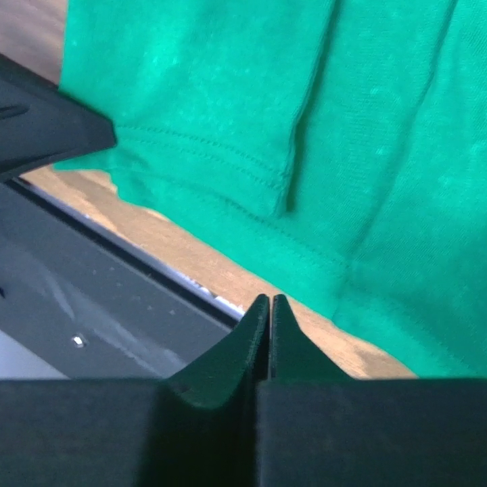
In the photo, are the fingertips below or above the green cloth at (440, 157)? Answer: below
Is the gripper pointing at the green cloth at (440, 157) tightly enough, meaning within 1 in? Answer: no
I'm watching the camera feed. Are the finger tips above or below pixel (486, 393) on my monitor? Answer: above
